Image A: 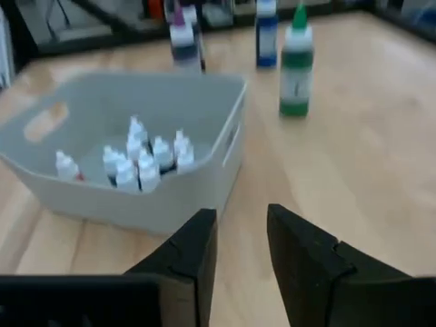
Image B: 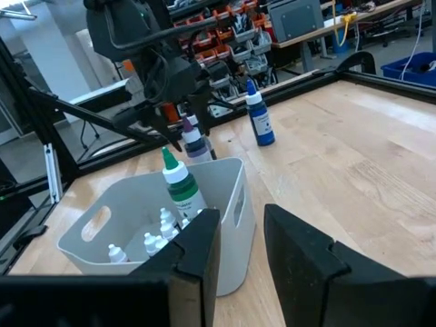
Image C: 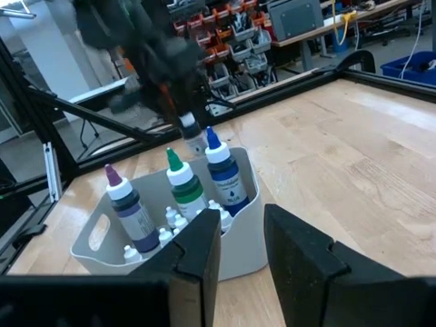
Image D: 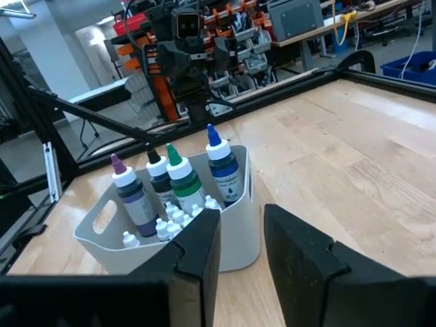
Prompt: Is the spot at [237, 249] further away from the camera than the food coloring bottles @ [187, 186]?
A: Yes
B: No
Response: B

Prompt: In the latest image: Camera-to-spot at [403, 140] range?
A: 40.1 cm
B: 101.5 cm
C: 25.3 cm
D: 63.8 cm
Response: A

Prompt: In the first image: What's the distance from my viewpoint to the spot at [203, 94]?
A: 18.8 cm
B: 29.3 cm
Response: B

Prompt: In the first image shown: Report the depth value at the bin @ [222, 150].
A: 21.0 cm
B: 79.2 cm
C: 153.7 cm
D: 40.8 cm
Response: A

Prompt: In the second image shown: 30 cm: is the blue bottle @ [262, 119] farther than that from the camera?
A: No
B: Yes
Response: B

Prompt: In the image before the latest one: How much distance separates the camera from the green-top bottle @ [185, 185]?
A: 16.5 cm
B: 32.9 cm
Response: B

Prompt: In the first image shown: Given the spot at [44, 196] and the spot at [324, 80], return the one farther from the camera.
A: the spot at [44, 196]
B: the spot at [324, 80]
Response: B

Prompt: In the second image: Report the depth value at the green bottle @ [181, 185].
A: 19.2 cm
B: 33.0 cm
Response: B

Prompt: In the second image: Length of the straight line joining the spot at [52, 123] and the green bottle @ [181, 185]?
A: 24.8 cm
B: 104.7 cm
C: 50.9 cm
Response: C

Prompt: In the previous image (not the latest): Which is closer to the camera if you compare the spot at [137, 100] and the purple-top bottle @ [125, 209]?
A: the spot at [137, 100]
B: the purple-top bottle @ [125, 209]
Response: B

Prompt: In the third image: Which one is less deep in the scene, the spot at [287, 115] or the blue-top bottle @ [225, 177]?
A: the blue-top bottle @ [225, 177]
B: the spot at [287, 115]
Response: A

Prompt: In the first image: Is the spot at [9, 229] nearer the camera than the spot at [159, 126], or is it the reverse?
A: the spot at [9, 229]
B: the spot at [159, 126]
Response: A

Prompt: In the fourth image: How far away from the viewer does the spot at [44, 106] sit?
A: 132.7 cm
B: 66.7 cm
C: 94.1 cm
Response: B

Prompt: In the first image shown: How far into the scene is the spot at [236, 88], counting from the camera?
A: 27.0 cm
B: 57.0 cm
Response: A

